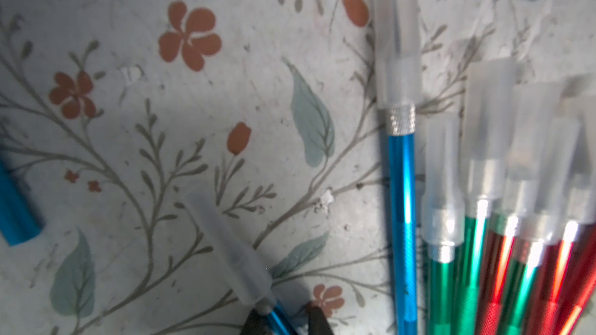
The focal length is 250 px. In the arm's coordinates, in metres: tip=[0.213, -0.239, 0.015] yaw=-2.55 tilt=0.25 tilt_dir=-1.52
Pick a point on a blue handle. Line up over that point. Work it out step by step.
Blue handle: at (400, 143)
Going straight down, the gripper lands at: (283, 319)
Error right in the image ≈ 0.035 m
Error up in the image ≈ 0.063 m
Image right, in the arm's axes = (cos(yaw), sin(yaw)) = (cos(-2.55), sin(-2.55)) = (-0.830, -0.558)
Image up, in the arm's axes = (-sin(yaw), cos(yaw)) = (0.558, -0.830)
Move = error right * image right + error up * image up = 0.035 * (-0.830, -0.558) + 0.063 * (0.558, -0.830) = (0.006, -0.072) m
Target = tip + move = (0.213, -0.239) + (0.006, -0.072) = (0.219, -0.311) m
Length of the move = sqrt(0.006^2 + (-0.072)^2) = 0.072 m
Lined up before moving (within 0.02 m)? 0.072 >= 0.02, so no
